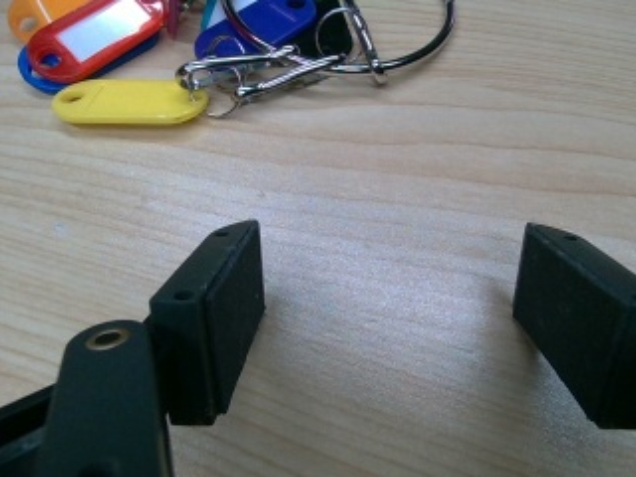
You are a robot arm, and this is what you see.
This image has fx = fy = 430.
**Say whether the yellow tag at (100, 102) appears up or down from the red tag at (100, 30) in the image.**
down

**which way would the yellow tag at (100, 102) have to go, left or right, to be in the middle of the frame horizontally?**
right

